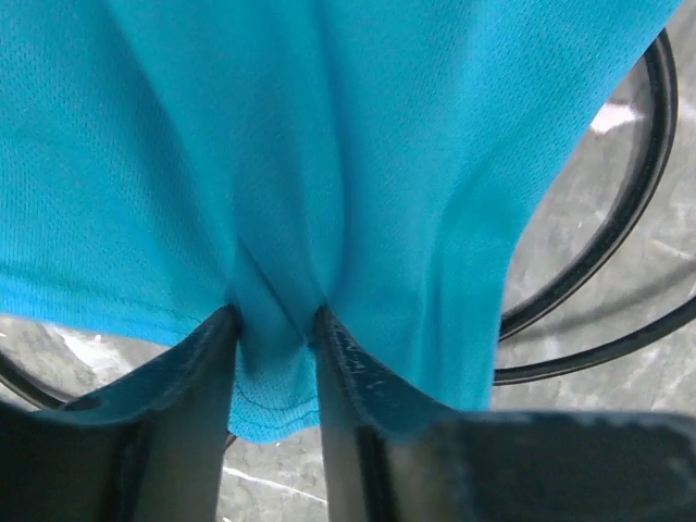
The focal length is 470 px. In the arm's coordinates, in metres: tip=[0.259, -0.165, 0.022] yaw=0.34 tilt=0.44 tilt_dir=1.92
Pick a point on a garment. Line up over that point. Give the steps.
Garment: pixel (125, 163)
Spot straight below the gripper: (276, 318)
Error right in the image: about -0.042 m
Error up in the image: about 0.050 m
Image right, in the arm's axes = (cos(yaw), sin(yaw)) = (cos(0.34), sin(0.34)) = (0.943, 0.333)
Image up, in the arm's axes = (-sin(yaw), cos(yaw)) = (-0.333, 0.943)
Move = error right * image right + error up * image up = -0.042 * (0.943, 0.333) + 0.050 * (-0.333, 0.943) = (-0.056, 0.033) m
Goal = tip + move = (0.259, -0.165) + (-0.056, 0.033) = (0.203, -0.132) m
Distance to move = sqrt((-0.056)^2 + 0.033^2) = 0.065 m
Lined up before moving (within 0.02 m)? 0.065 >= 0.02, so no
